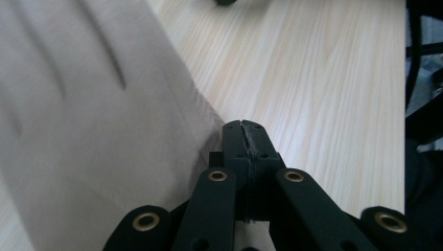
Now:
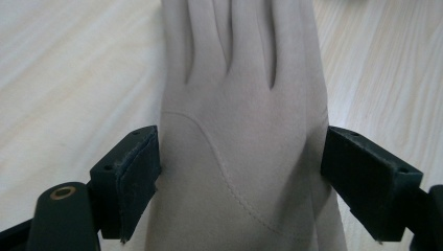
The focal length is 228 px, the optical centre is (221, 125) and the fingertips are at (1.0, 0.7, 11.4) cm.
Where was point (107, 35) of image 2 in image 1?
out of view
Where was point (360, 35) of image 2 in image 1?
[255, 60]
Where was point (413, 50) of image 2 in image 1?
[311, 73]
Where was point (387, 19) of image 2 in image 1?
[284, 39]
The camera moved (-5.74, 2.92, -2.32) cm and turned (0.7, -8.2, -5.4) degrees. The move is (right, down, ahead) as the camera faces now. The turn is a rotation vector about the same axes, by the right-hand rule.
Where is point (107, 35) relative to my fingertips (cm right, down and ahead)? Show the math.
Match in image 1: out of view, so can't triangulate
Depth by eye ≈ 14.9 cm
Right of the camera ≈ -7.6 cm
Down from the camera ≈ -6.0 cm
From the fingertips = (right, down, depth) - fingertips = (-7.6, -6.0, 14.9) - (1.0, 0.7, 11.4) = (-8.6, -6.7, 3.5) cm
Would the fingertips close on that exact spot? no
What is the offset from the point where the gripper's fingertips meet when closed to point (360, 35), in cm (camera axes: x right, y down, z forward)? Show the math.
Match in image 1: (255, 60)
Lens distortion: small
With the camera's turn undone = (255, 60) rotated by (-0.7, 8.2, 5.4) degrees = (295, 66)
Shift in x = 295 - 360 = -65 px
Pixels from centre = 295 - 221 = 74 px
Depth = (focal length · move right - pixels from centre · move ahead) / shift = (228 · (-5.74) - 74 · (-2.32)) / (-65) = (-1308.72 - (-171.68)) / (-65) = -1137.04 / (-65) = 17.5 cm
Right of the camera ≈ 10.8 cm
Down from the camera ≈ -7.1 cm
From the fingertips = (right, down, depth) - fingertips = (10.8, -7.1, 17.5) - (1.0, 0.7, 11.4) = (9.8, -7.8, 6.1) cm
Would the fingertips close on that exact spot? no
